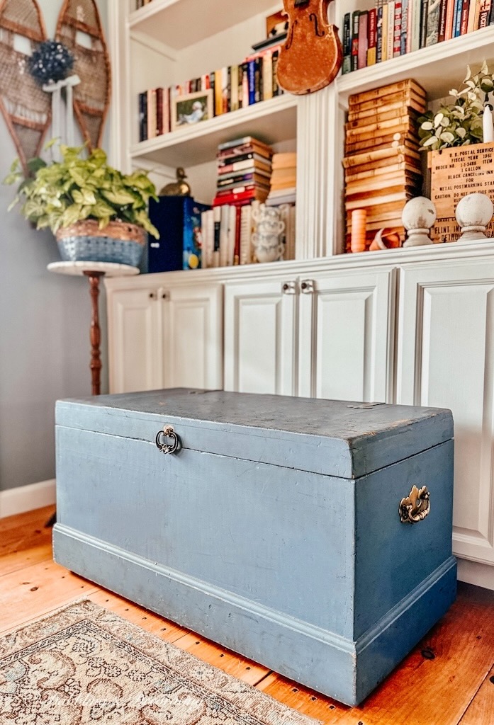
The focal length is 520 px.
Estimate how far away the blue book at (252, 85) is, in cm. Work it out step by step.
Edges: (251, 60), (251, 104)
True span ≈ 16.2 cm
Span in the image = 104 - 60 = 44 px
Depth = focal length × true span / span in the image = 520 × 16.2 / 44 = 191.5 cm
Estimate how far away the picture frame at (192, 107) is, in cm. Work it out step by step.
Edges: (171, 109), (213, 109)
True span ≈ 16.5 cm
Span in the image = 213 - 171 = 42 px
Depth = focal length × true span / span in the image = 520 × 16.5 / 42 = 204.3 cm
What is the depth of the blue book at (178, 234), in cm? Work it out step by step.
Edges: (178, 196), (178, 271)
True span ≈ 30.0 cm
Span in the image = 271 - 196 = 75 px
Depth = focal length × true span / span in the image = 520 × 30.0 / 75 = 208.0 cm
